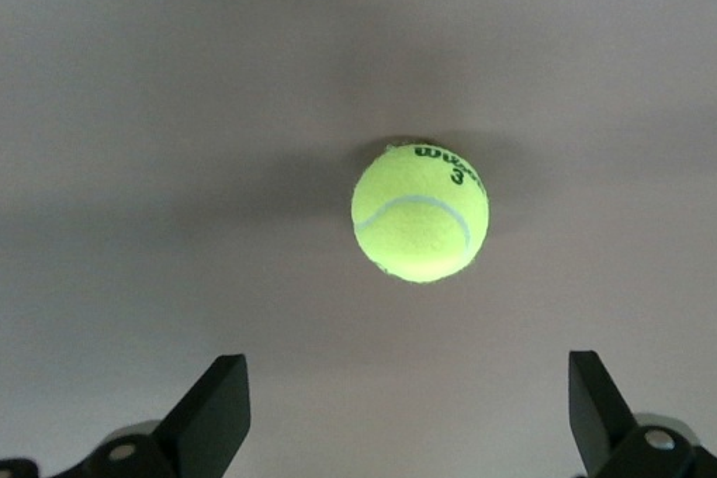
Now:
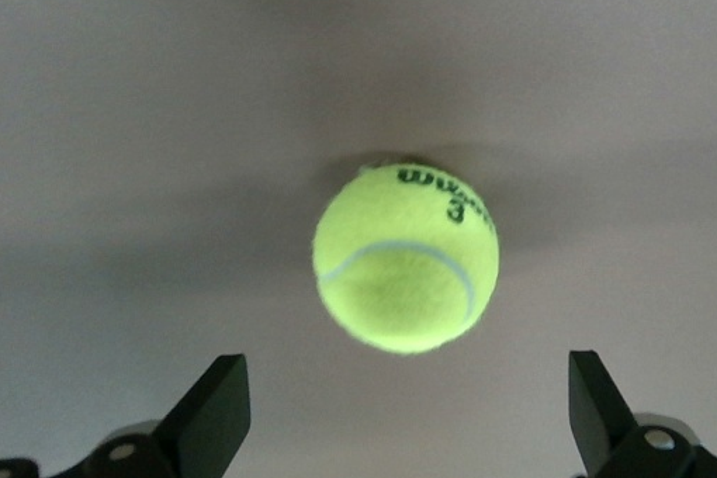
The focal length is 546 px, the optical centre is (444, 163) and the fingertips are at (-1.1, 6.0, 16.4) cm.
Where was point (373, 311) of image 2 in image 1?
[396, 247]
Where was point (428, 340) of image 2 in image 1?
[436, 271]
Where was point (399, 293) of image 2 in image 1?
[416, 233]
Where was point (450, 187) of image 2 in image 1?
[453, 160]
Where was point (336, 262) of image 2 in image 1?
[370, 212]
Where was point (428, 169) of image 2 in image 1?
[436, 147]
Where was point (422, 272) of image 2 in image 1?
[433, 218]
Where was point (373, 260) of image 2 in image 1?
[397, 210]
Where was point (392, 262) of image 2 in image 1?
[412, 211]
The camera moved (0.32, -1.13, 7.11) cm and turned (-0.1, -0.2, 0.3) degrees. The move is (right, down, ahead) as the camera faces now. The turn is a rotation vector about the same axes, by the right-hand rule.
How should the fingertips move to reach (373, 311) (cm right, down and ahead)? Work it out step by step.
Match in image 1: (396, 247)
Lens distortion: small
Without the rotation = (396, 247) rotated by (0.1, 0.2, -0.3) degrees = (398, 246)
Disparity in y = 246 - 311 = -65 px
Pixels from centre = 246 - 163 = 83 px
Depth = (focal length * move down - pixels from centre * move ahead) / disparity = (546 * (-1.13) - 83 * 7.11) / (-65) = (-616.98 - 590.13) / (-65) = -1207.11 / (-65) = 18.6 cm
Right of the camera = (x - centre x) * depth / focal length = (373 - 444) * 18.6 / 546 = -2.4 cm
Down from the camera = (y - centre y) * depth / focal length = (311 - 163) * 18.6 / 546 = 5.0 cm
Offset = (right, down, depth) - fingertips = (-2.4, 5.0, 18.6) - (-1.1, 6.0, 16.4) = (-1.3, -1.0, 2.2) cm
Between the fingers? no
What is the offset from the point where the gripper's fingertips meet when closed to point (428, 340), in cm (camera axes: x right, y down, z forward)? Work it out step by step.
Match in image 1: (436, 271)
Lens distortion: small
Without the rotation = (436, 271) rotated by (0.1, 0.2, -0.3) degrees = (438, 270)
Disparity in y = 270 - 340 = -70 px
Pixels from centre = 270 - 163 = 107 px
Depth = (focal length * move down - pixels from centre * move ahead) / disparity = (546 * (-1.13) - 107 * 7.11) / (-70) = (-616.98 - 760.77) / (-70) = -1377.75 / (-70) = 19.7 cm
Right of the camera = (x - centre x) * depth / focal length = (428 - 444) * 19.7 / 546 = -0.6 cm
Down from the camera = (y - centre y) * depth / focal length = (340 - 163) * 19.7 / 546 = 6.4 cm
Offset = (right, down, depth) - fingertips = (-0.6, 6.4, 19.7) - (-1.1, 6.0, 16.4) = (0.5, 0.4, 3.3) cm
Between the fingers? no
